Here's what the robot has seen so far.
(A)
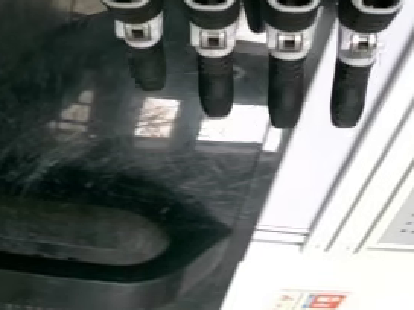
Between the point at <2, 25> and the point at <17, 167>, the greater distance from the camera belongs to the point at <17, 167>.
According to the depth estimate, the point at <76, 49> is 20.4 cm from the camera.
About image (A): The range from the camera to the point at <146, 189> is 25.0 cm.
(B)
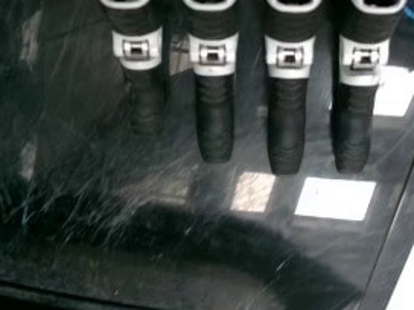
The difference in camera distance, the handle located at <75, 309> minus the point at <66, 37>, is 2.9 cm.
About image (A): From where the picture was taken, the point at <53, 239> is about 25.5 cm away.
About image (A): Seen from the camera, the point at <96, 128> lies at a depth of 22.8 cm.
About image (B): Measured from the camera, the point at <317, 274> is 20.2 cm away.
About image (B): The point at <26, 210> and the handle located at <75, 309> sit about 3.8 cm from each other.
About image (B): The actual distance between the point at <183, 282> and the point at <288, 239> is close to 4.2 cm.
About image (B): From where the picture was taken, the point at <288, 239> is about 19.5 cm away.
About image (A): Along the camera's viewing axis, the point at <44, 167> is 24.0 cm out.
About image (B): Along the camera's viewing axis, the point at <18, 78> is 17.5 cm out.
